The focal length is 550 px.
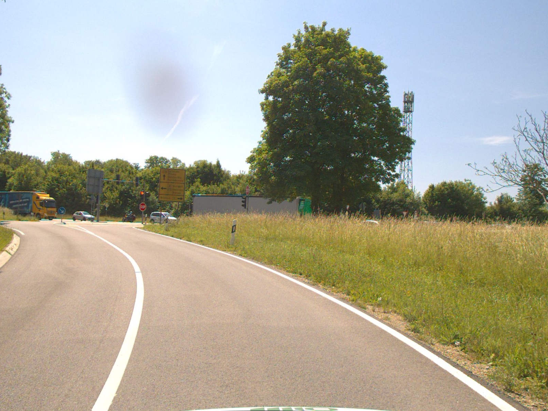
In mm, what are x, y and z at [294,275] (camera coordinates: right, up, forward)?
(441, -1476, 12213)

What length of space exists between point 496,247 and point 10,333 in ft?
31.6

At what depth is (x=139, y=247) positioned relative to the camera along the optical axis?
19164 millimetres

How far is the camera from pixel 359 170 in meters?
42.4

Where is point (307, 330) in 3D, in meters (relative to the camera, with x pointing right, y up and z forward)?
(0.41, -1.48, 6.86)

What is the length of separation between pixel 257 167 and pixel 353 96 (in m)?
8.28

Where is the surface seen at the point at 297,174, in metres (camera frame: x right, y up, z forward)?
(1.55, 2.00, 37.05)

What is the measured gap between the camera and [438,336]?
6.90 metres

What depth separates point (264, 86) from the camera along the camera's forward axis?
133 ft

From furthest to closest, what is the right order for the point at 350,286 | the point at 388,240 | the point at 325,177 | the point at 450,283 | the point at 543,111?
the point at 325,177
the point at 543,111
the point at 388,240
the point at 450,283
the point at 350,286

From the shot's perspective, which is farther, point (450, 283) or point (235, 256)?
point (235, 256)

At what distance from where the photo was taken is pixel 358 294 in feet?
31.1

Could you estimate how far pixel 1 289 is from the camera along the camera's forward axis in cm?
1001

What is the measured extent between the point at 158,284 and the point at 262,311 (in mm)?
3300

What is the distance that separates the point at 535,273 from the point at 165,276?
7209mm

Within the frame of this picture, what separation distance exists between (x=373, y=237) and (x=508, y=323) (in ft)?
33.9

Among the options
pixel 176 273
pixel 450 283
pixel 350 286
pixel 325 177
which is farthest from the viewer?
pixel 325 177

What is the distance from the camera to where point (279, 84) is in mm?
39269

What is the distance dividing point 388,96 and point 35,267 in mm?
36611

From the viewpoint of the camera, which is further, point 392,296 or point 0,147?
point 0,147

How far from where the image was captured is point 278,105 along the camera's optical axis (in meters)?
43.9

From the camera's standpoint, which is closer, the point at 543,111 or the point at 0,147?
the point at 543,111

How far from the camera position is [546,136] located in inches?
711
